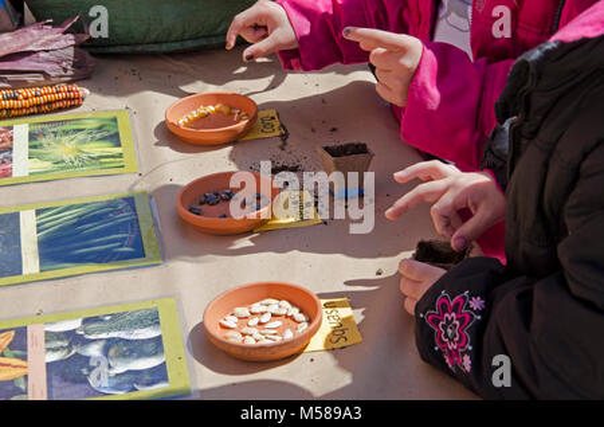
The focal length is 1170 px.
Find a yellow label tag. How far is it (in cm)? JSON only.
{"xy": [291, 211], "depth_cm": 140.9}
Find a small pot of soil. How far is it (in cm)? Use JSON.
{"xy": [439, 254], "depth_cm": 126.5}
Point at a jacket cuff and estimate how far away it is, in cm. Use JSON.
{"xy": [457, 317], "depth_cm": 112.6}
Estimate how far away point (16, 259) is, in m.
1.318
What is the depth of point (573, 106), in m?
1.026
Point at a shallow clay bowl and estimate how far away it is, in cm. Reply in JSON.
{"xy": [257, 296], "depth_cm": 125.3}
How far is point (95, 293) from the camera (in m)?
1.272
